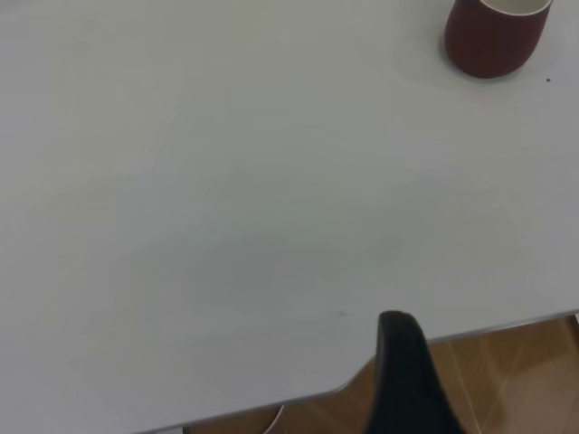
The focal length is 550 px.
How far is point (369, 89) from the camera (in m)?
0.592
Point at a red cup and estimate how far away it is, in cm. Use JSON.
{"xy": [497, 34], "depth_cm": 53.8}
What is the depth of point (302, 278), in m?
0.501
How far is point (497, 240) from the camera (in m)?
0.518
